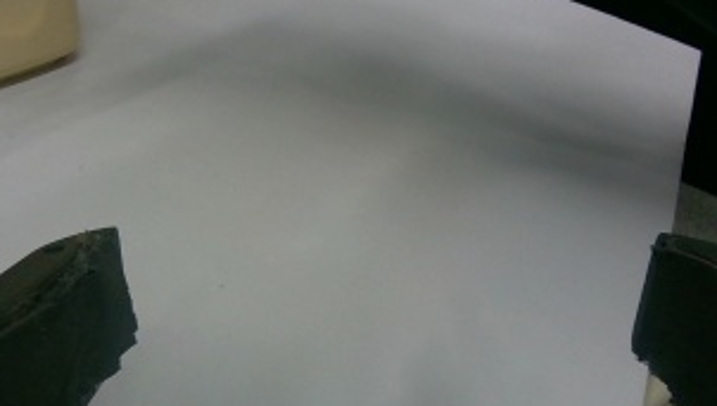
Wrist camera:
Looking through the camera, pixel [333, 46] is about 35.2 cm away.
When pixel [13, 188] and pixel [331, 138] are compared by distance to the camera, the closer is pixel [13, 188].
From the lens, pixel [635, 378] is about 19.3 cm away.
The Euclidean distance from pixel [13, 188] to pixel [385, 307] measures 15.6 cm.
